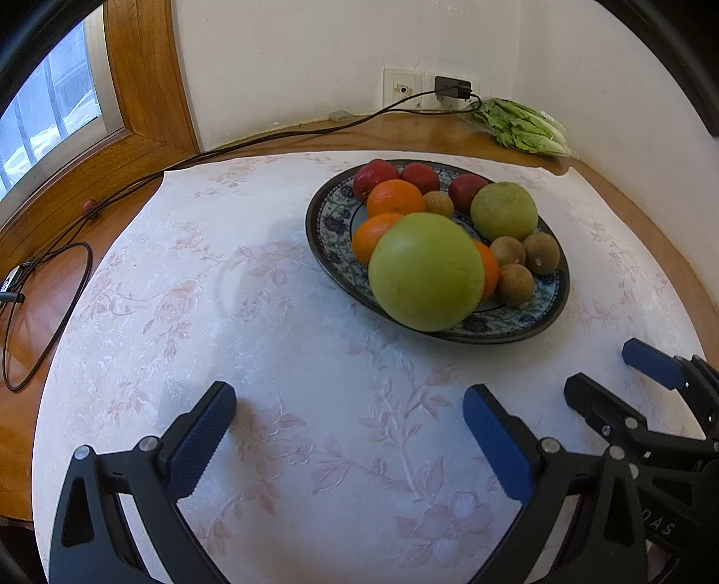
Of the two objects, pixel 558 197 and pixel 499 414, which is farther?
pixel 558 197

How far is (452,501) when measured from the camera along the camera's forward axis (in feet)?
0.278

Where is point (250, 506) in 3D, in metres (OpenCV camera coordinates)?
(-0.039, 0.079, 0.084)

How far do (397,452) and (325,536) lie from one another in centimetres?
4.5

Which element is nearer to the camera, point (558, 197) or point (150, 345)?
point (150, 345)

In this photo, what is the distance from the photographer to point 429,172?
17.3 centimetres

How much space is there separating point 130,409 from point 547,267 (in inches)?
9.95

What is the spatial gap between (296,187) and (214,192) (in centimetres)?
8.5

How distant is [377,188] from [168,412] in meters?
0.165

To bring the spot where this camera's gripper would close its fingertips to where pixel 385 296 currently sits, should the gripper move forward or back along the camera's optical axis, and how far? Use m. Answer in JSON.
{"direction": "back", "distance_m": 0.035}

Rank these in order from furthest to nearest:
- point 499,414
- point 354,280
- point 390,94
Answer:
1. point 390,94
2. point 354,280
3. point 499,414

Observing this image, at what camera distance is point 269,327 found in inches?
5.31

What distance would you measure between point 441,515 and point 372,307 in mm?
94

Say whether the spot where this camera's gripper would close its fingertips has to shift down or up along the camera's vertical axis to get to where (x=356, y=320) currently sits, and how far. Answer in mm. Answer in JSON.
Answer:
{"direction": "up", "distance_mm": 29}

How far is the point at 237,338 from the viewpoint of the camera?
0.430ft

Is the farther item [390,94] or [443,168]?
[390,94]

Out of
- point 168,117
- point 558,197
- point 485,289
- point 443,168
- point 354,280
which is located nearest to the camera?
point 485,289

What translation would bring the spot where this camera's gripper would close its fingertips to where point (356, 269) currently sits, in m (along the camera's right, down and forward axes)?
(0.005, -0.056, 0.018)

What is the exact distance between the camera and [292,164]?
264 mm

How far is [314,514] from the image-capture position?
8.4 cm

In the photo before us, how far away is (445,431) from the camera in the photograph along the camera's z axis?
0.103 meters

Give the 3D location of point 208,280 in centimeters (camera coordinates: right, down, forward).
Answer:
(-8.6, -1.7, 15.5)

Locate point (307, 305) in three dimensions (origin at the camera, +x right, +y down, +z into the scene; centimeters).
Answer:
(-2.1, -0.2, 14.3)

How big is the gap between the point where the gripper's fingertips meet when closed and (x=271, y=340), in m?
0.042

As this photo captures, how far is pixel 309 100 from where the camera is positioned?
14.15 inches

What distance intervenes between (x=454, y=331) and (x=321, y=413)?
68 mm

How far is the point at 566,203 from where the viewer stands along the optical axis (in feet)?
0.741
